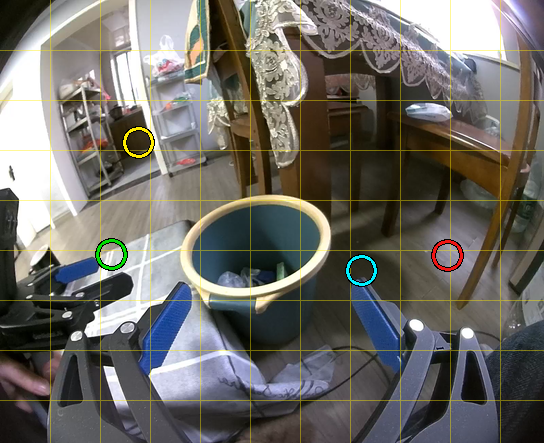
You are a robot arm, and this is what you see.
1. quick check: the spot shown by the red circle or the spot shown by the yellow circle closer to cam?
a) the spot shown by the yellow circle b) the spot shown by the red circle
b
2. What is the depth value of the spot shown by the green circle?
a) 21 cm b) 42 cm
b
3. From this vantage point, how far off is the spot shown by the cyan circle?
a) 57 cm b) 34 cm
a
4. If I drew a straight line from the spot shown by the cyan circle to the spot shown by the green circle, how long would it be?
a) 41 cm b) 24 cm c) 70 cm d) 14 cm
c
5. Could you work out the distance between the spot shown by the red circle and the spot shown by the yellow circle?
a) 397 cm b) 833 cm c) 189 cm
a
